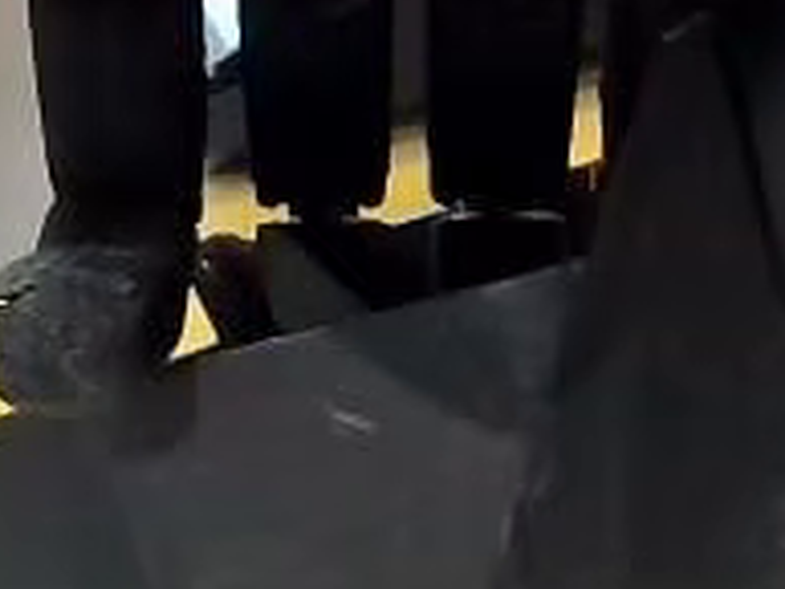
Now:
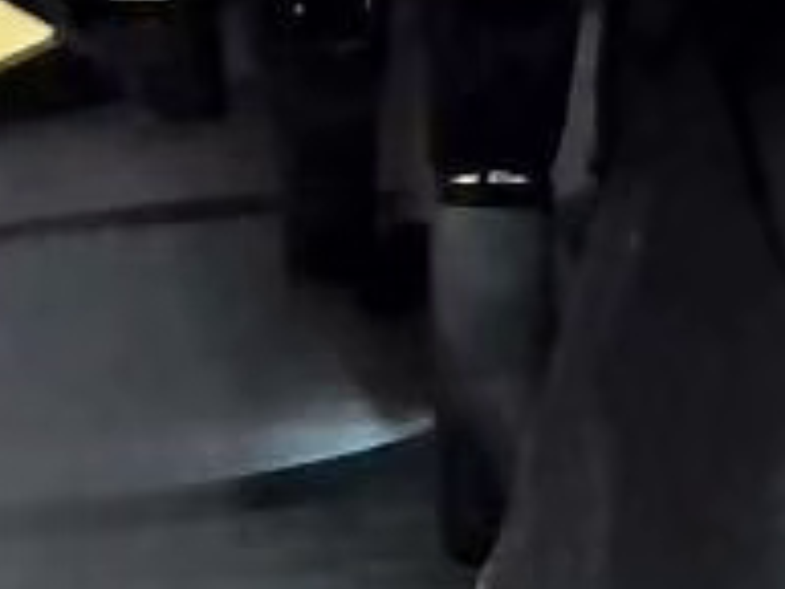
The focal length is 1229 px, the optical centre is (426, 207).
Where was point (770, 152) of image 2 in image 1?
on the gripper
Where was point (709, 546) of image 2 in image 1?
on the gripper
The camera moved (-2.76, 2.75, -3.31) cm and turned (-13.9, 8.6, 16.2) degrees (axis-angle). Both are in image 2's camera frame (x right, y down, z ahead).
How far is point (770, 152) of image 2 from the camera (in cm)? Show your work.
Same point in image 1: it moves with the camera, so can't triangulate
Depth by eye ≈ 6.8 cm
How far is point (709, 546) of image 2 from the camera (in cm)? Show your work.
Same point in image 1: it moves with the camera, so can't triangulate
Depth by eye ≈ 7.3 cm
